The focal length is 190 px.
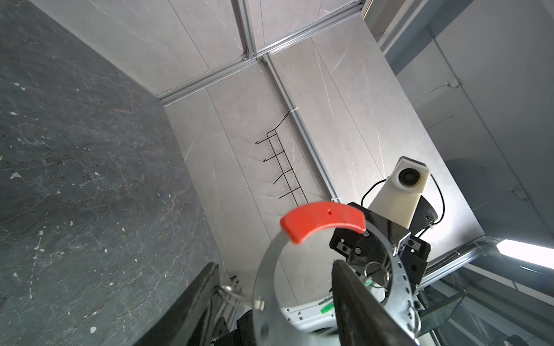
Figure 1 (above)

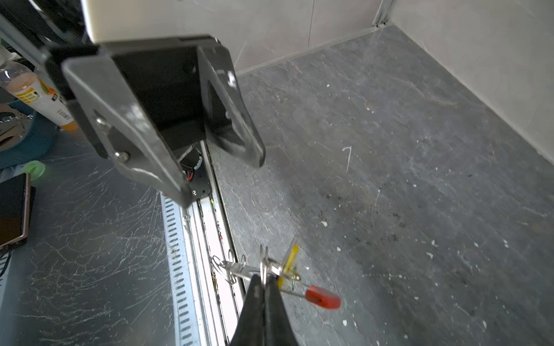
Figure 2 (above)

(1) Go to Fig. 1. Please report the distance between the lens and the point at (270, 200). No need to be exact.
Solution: 780 mm.
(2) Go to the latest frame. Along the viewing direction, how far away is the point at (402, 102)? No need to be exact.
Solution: 523 mm.
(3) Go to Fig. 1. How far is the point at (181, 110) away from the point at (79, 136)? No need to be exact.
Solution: 519 mm.
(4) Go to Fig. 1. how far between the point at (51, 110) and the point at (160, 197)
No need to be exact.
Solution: 255 mm.
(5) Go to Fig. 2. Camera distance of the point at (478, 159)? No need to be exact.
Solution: 440 mm.
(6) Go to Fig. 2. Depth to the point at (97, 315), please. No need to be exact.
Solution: 368 mm.
